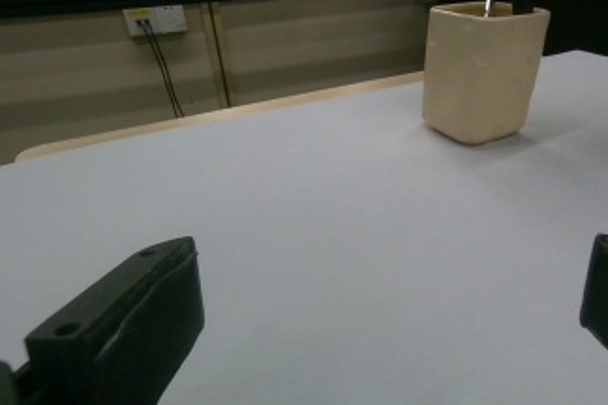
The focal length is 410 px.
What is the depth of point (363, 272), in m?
0.242
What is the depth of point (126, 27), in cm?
121.8
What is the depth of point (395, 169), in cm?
34.3
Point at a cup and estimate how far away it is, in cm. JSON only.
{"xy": [481, 49], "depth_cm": 32.2}
